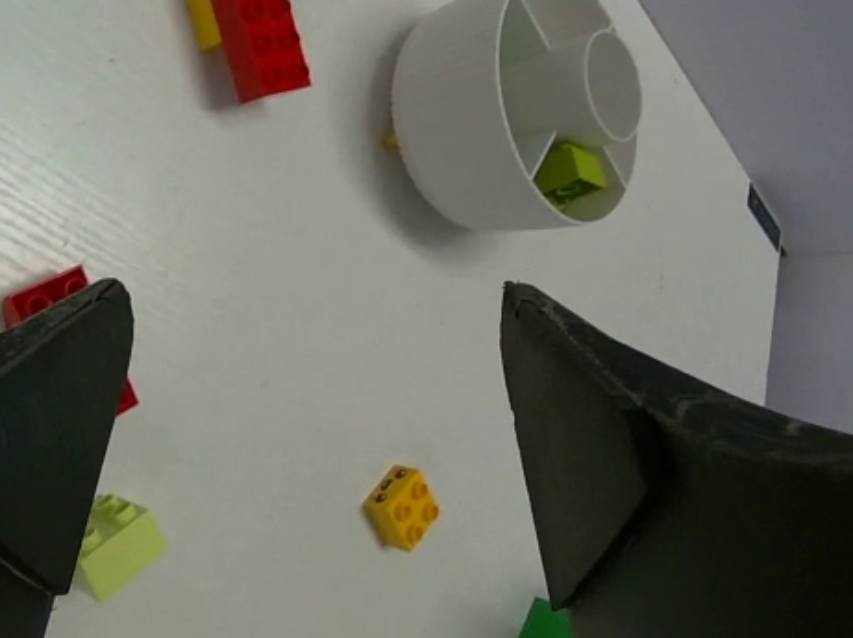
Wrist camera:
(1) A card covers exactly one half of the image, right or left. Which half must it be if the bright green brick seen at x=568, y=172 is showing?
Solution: left
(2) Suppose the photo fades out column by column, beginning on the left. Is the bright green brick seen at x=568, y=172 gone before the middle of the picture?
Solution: no
